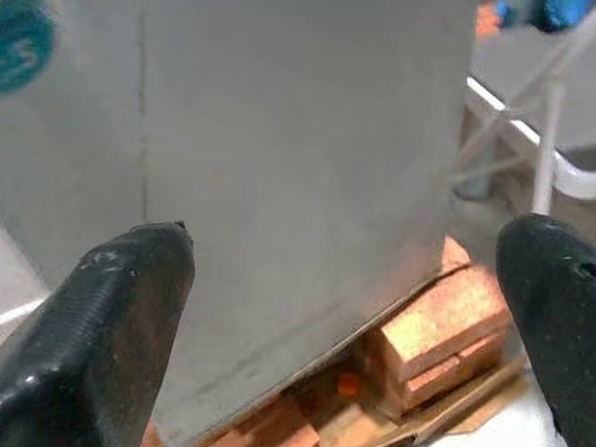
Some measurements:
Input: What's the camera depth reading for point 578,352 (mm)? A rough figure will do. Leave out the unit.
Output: 73
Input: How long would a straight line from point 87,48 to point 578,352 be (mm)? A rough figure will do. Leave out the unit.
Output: 283
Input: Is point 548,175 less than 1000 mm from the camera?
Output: yes
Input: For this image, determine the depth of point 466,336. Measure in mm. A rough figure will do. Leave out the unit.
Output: 730
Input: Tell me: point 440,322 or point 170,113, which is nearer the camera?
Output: point 170,113
